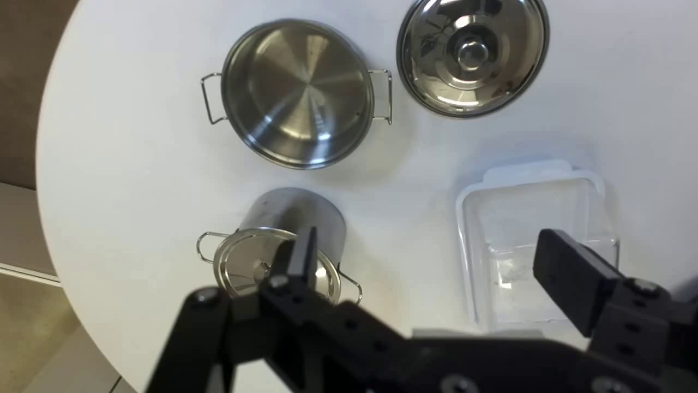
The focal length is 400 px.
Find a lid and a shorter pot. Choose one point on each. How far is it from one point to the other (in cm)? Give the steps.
Lid: at (471, 41), depth: about 26.0 cm
Shorter pot: at (296, 85), depth: about 28.0 cm
Gap in the image plane: about 11.8 cm
Depth gap = 28.0 - 26.0 = 2.0 cm
Distance = sqrt(gap in the image plane^2 + depth gap^2) = sqrt(11.8^2 + 2.0^2) = 12.0 cm
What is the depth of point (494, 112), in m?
0.28
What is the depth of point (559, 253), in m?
0.14
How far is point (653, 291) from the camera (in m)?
0.11
